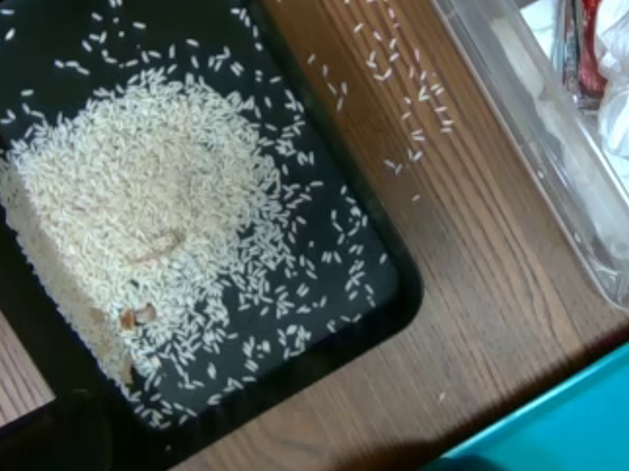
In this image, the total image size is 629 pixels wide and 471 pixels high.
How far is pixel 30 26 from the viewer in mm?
362

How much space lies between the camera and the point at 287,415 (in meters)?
0.37

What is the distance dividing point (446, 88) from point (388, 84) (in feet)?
0.11

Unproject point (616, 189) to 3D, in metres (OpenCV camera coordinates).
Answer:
(0.130, -0.019, 0.256)

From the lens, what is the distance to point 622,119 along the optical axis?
300 millimetres

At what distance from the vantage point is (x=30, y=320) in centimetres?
36.1

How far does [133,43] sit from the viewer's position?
0.36 meters

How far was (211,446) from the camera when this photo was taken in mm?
369

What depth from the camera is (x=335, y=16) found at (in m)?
0.35

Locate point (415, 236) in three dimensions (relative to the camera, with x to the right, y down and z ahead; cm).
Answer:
(5.8, 0.1, 35.7)

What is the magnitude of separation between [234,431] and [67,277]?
124mm

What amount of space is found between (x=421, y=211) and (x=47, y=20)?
22.8 centimetres

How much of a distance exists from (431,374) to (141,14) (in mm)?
257

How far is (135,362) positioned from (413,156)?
191mm

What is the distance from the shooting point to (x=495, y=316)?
357mm

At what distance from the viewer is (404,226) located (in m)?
0.36

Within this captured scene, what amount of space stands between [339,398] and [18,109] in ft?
0.77

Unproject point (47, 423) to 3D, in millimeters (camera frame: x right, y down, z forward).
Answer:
(-33, 24, 88)
